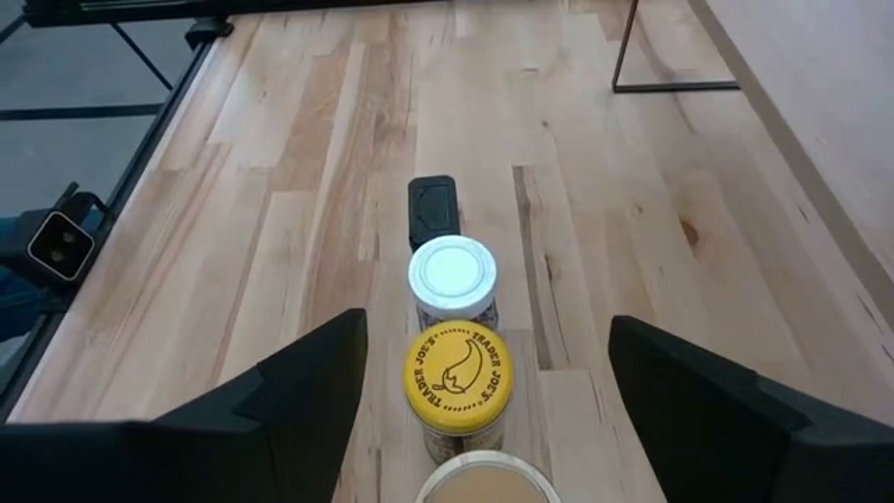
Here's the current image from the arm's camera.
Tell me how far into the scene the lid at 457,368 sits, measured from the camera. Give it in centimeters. About 19.4 cm from the camera.
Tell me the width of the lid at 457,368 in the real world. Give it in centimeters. About 4.6 cm.
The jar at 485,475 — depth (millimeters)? It's 168 mm away.
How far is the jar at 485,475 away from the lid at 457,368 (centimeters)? Around 4.4 cm, point to point.
